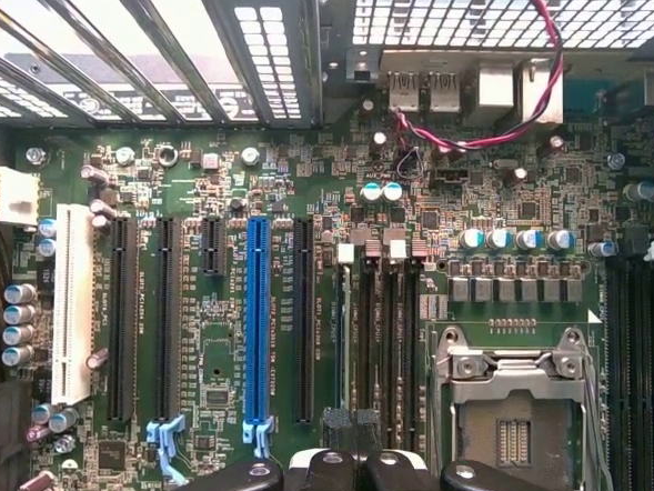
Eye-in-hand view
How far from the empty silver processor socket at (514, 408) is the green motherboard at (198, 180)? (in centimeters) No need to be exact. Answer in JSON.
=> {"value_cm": 18}
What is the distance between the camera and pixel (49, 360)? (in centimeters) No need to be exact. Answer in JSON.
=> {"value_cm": 20}
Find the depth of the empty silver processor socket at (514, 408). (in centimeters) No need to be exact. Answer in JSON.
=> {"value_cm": 19}
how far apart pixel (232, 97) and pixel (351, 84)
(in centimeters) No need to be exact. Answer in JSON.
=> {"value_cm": 5}
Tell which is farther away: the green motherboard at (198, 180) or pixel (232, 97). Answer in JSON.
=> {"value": "green motherboard at (198, 180)"}
